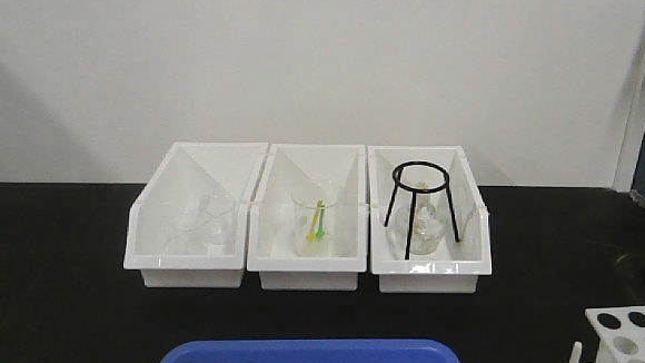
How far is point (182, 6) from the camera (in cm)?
87.0
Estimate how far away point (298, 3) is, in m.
0.86
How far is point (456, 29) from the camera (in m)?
0.87
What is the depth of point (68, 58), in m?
0.90
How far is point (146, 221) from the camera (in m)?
0.74
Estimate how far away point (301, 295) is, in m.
0.74
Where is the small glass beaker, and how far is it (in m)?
(211, 226), 0.859 m
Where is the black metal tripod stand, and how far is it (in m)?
(443, 187), 0.900 m
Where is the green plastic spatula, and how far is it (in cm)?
(320, 233), 82.2 cm
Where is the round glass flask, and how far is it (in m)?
(420, 234), 0.820 m
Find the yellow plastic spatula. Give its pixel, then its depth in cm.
(311, 236), 82.4 cm
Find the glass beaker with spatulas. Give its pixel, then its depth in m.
(316, 224), 0.817 m
